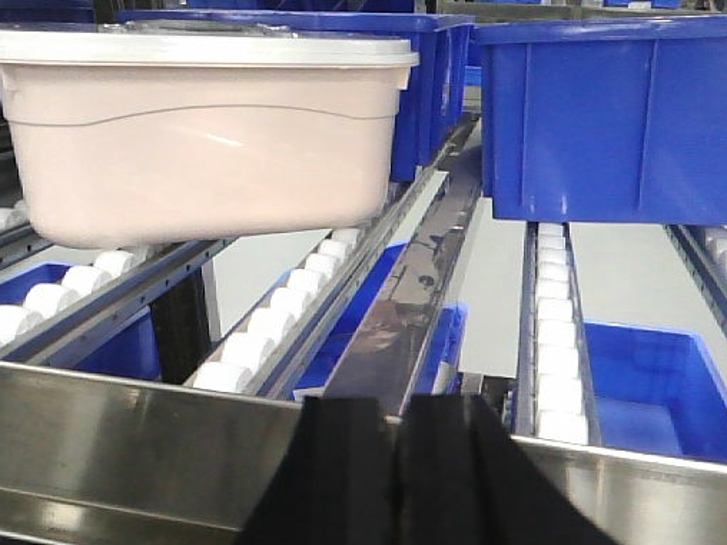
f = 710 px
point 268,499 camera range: 0.091 metres
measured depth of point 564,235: 0.607 metres
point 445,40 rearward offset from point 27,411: 0.471 metres
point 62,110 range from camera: 0.458 metres
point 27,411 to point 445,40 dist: 0.620 metres
